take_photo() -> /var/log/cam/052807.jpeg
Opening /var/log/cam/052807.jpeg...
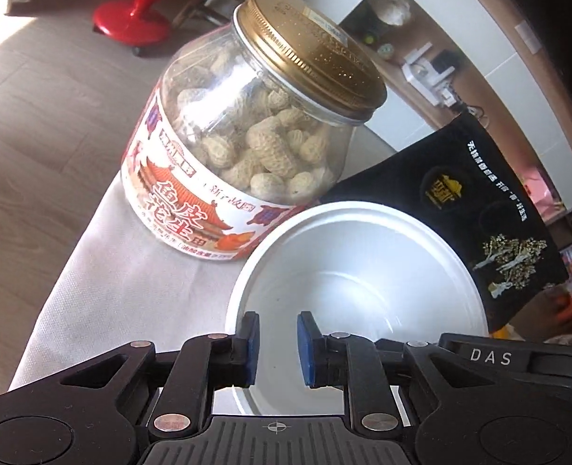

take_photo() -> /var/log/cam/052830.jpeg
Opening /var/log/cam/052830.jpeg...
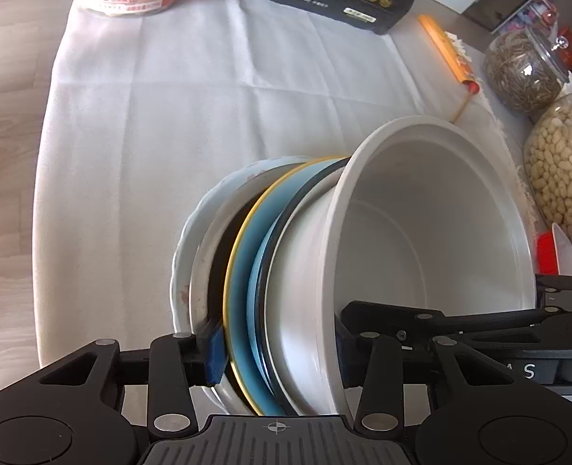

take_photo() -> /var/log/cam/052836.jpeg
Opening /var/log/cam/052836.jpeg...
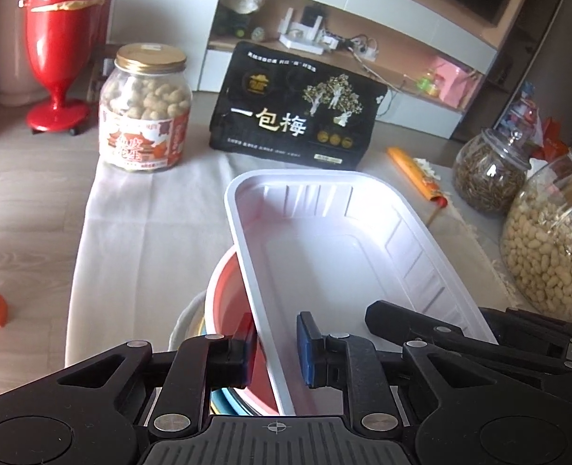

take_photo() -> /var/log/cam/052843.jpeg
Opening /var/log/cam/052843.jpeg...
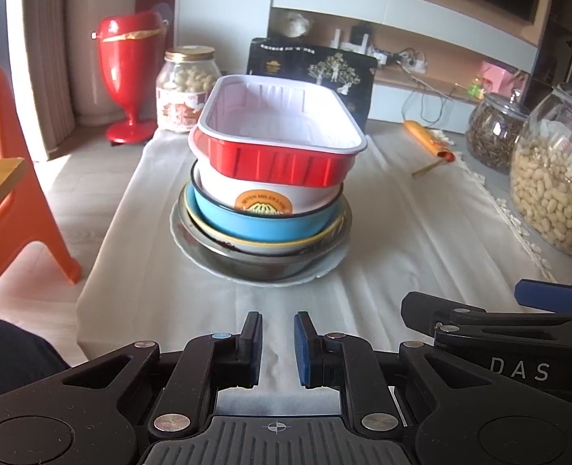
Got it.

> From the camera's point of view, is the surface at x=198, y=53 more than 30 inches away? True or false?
false
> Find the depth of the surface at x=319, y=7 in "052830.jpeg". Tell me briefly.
14.4 inches, roughly.
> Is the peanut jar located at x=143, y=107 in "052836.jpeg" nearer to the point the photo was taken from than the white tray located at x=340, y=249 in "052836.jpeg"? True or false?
false
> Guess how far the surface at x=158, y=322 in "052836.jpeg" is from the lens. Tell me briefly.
Around 11.4 inches.
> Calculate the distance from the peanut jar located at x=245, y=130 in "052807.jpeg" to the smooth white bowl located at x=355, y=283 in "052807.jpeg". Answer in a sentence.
The distance is about 4.3 inches.
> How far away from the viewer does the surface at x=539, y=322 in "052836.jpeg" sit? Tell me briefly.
Estimated at 6.4 inches.
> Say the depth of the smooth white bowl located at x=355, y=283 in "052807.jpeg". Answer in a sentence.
The smooth white bowl located at x=355, y=283 in "052807.jpeg" sits about 8.2 inches away.
